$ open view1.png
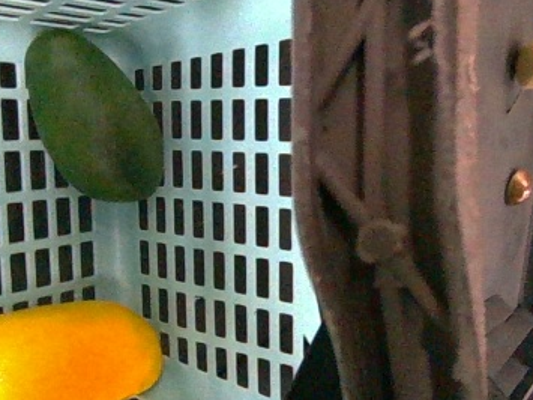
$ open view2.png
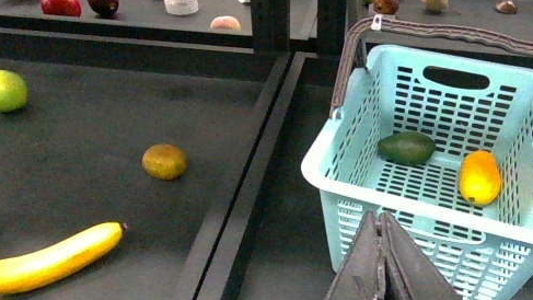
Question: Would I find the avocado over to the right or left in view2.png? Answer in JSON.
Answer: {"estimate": "right"}

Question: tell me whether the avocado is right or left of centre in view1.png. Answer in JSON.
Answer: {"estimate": "left"}

